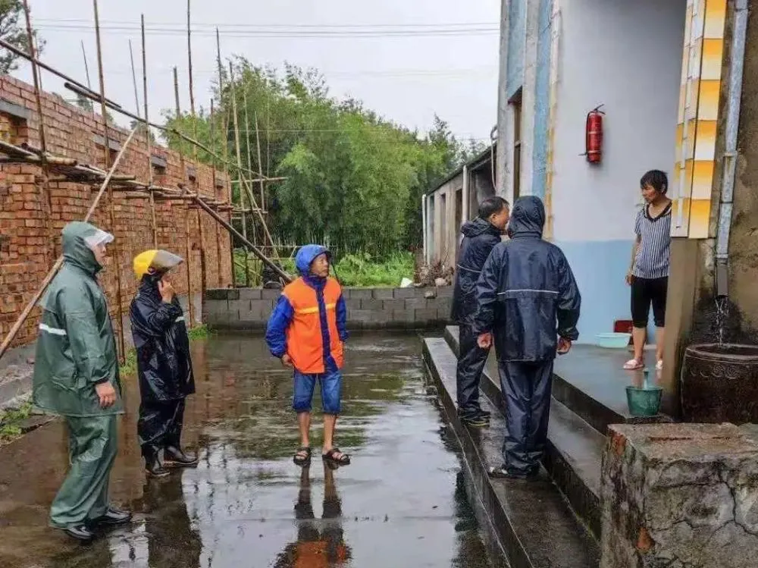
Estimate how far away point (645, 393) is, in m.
3.580
